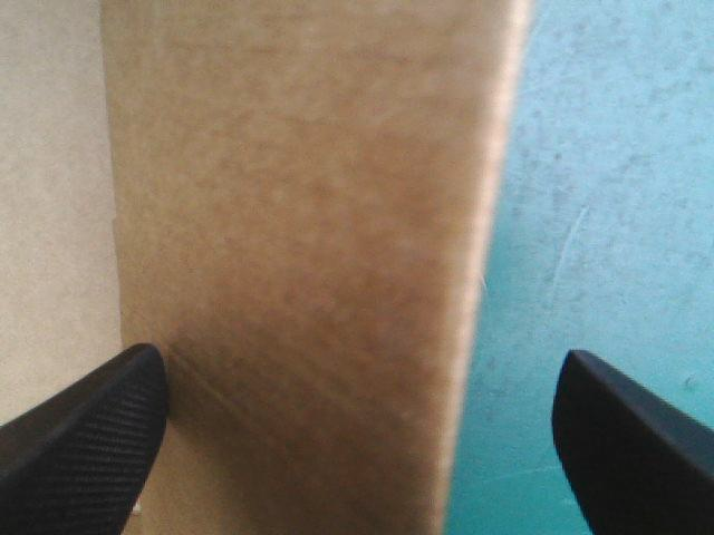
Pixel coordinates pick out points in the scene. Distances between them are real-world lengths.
[request] How far does point x=140, y=415 sit from point x=287, y=326? Reply in plain English.
[reply] The direct distance between point x=287, y=326 and point x=140, y=415 works out to 0.040 m.
[request] Tell me the depth offset from point x=575, y=490 to point x=639, y=103. Reply in plain English.
[reply] Point x=639, y=103 is farther from the camera than point x=575, y=490 by 0.051 m.
[request] Determine the distance from point x=575, y=490 to point x=71, y=340. Reply in plain English.
[reply] Straight-line distance, point x=575, y=490 to point x=71, y=340: 0.158 m.
[request] So how far away from us is point x=287, y=326 in this picture? Reply in plain English.
[reply] As far as I can tell, point x=287, y=326 is 0.093 m from the camera.
[request] camera to point x=245, y=294 distance pls
Reply in plain English.
[reply] The depth of point x=245, y=294 is 0.101 m.
[request] Ranking point x=195, y=309 and point x=71, y=340 by distance from the camera, which comes out farther? Reply in plain English.
[reply] When point x=195, y=309 and point x=71, y=340 are compared by camera distance, the farther is point x=71, y=340.
[request] Say how far point x=195, y=309 is from point x=245, y=294. Reply in plain English.
[reply] Measured in 3D, the distance from point x=195, y=309 to point x=245, y=294 is 0.022 m.
[request] Please tell me the depth of point x=140, y=415 as seen from the camera. Reply in plain English.
[reply] Along the camera's viewing axis, point x=140, y=415 is 0.109 m out.
